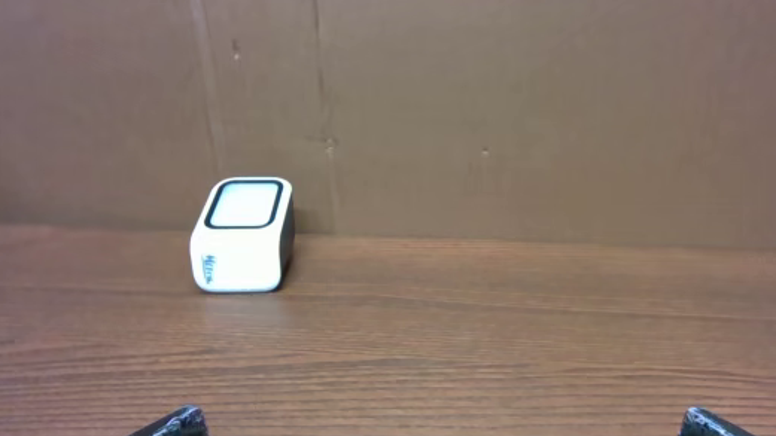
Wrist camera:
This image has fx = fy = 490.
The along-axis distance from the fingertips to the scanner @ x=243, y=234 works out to 15.0 inches.
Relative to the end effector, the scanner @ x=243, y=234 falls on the left.
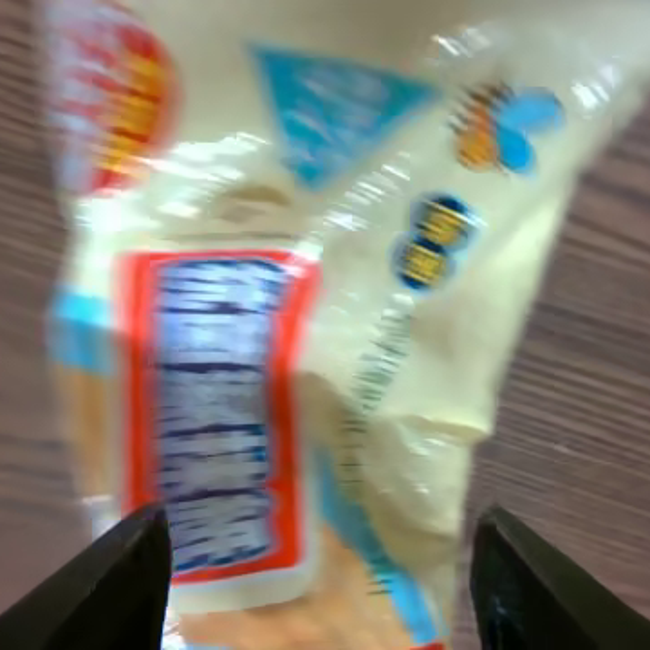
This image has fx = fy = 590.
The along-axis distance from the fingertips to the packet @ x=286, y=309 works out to 1.9 inches.
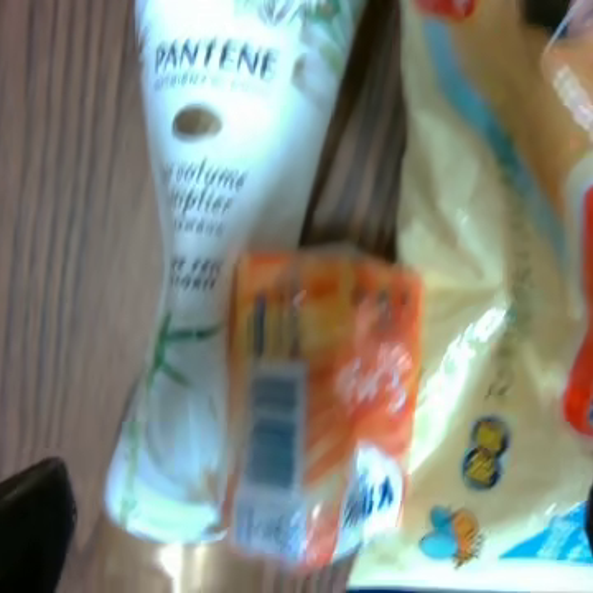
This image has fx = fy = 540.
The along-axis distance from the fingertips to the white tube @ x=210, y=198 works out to 2.0 inches.
